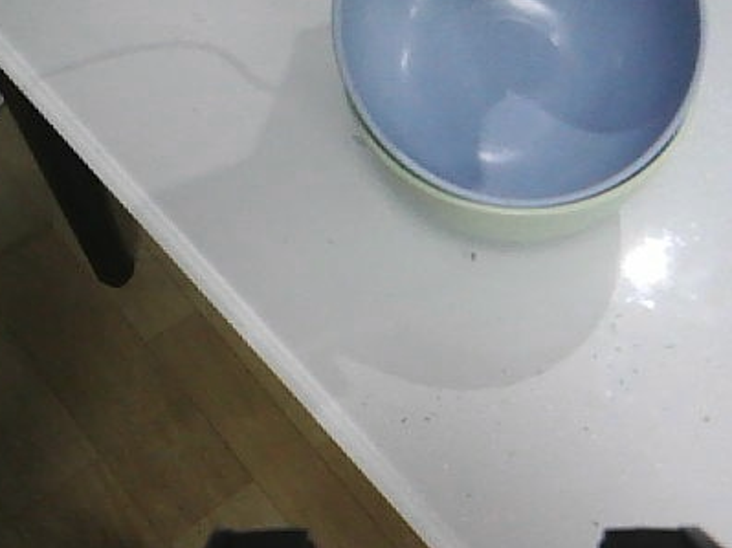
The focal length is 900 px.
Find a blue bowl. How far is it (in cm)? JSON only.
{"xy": [525, 83], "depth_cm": 38.9}
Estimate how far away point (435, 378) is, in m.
0.354
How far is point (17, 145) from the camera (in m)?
1.349
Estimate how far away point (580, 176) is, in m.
0.365
